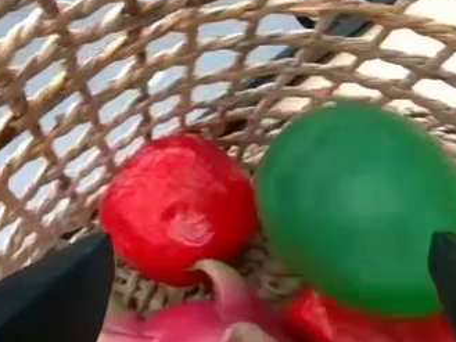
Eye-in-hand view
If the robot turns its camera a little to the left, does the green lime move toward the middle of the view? No.
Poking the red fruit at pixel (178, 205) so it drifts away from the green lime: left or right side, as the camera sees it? Right.
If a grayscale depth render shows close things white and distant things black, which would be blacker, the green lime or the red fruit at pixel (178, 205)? The red fruit.
